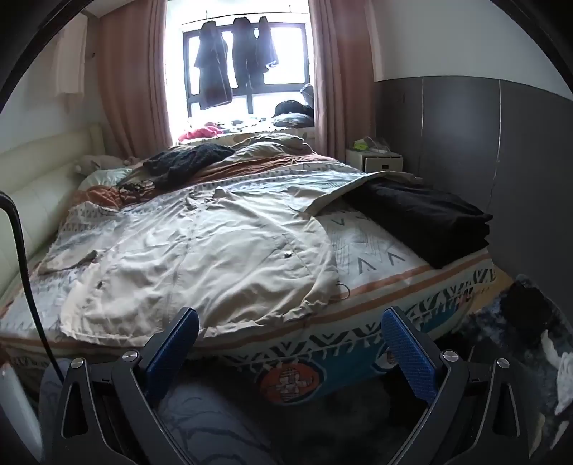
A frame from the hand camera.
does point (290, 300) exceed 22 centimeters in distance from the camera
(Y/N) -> Y.
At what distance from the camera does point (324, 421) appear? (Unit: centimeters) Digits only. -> 49.3
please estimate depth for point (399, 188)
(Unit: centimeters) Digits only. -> 54.6
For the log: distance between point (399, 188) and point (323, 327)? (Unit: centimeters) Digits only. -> 43.5
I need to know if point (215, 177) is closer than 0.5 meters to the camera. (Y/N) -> N.
